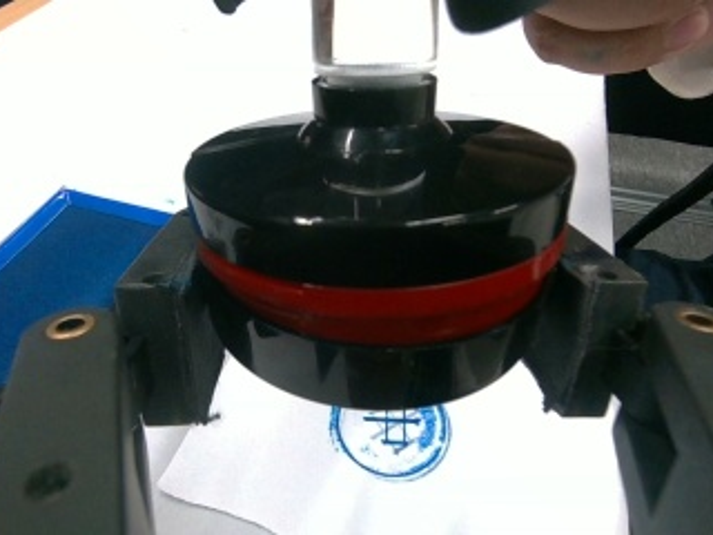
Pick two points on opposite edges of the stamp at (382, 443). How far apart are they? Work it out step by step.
True span: about 4.0 cm
Endpoints: (337, 445), (449, 442)
Span in pixels = sqrt((449 - 337)^2 + (445 - 442)^2) = 112 px
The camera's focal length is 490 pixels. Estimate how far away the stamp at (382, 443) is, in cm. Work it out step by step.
Distance = focal length * true span / span in pixels = 490 * 4.0 / 112 = 17.5 cm
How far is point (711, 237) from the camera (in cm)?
105.1
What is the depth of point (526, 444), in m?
0.169
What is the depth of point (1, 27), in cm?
43.8
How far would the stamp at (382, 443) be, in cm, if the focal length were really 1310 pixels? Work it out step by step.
Distance = focal length * true span / span in pixels = 1310 * 4.0 / 112 = 46.8 cm
